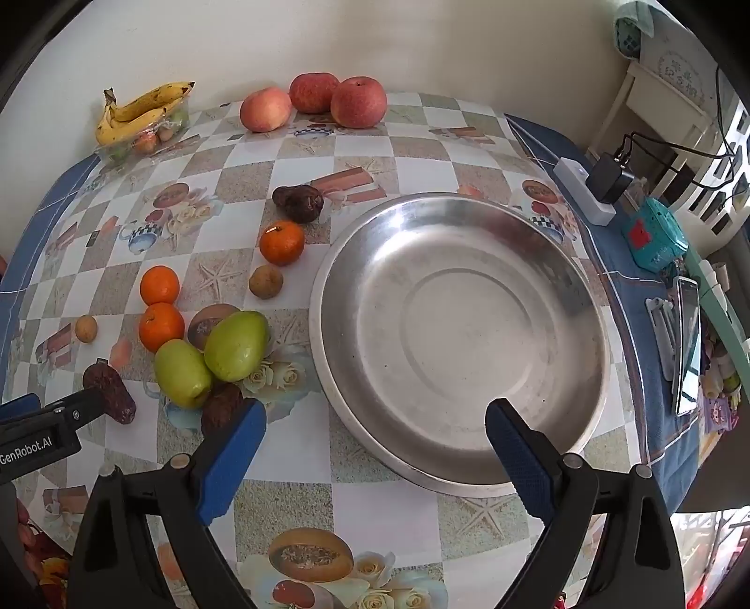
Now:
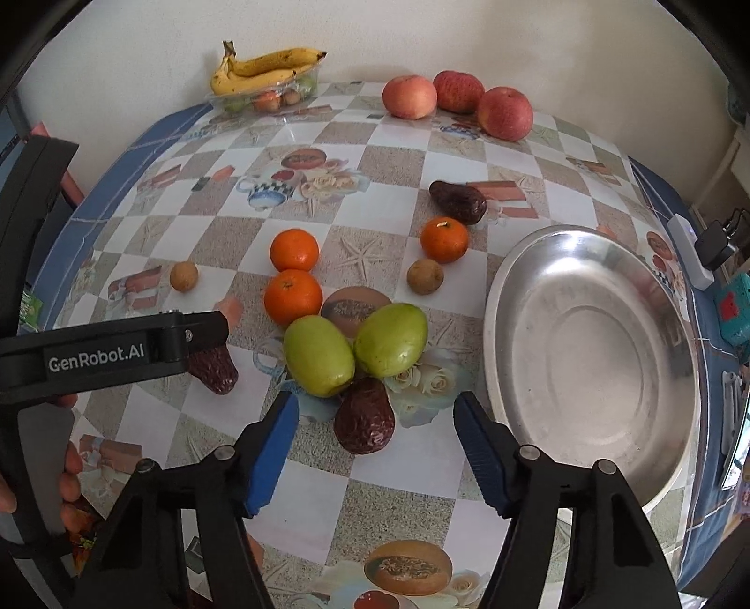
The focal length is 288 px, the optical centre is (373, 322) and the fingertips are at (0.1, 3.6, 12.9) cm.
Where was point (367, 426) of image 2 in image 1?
[218, 427]
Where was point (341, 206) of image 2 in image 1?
[199, 235]
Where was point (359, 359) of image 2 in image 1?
[209, 369]
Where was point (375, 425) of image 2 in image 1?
[224, 424]
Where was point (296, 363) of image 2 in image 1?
[163, 385]
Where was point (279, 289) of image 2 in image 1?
[145, 324]
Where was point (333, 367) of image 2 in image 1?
[188, 382]
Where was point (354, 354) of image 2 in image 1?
[205, 366]
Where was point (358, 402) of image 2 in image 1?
[211, 407]
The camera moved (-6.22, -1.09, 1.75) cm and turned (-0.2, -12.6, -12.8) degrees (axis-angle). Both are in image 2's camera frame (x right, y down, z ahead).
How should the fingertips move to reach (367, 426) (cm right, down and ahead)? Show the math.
In image 1: (218, 427)
Lens distortion: too large to triangulate
Estimated depth ≈ 13.7 cm
Right of the camera ≈ -0.3 cm
Down from the camera ≈ 5.2 cm
From the fingertips = (right, down, depth) - fingertips = (-0.3, 5.2, 13.7) - (0.1, 3.6, 12.9) = (-0.4, 1.6, 0.8) cm
Between the fingers? maybe
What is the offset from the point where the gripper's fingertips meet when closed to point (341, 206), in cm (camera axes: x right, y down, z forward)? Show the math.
In image 1: (199, 235)
Lens distortion: too large to triangulate
Estimated depth ≈ 24.1 cm
Right of the camera ≈ -2.8 cm
Down from the camera ≈ -10.3 cm
From the fingertips = (right, down, depth) - fingertips = (-2.8, -10.3, 24.1) - (0.1, 3.6, 12.9) = (-2.9, -13.9, 11.2) cm
Between the fingers? no
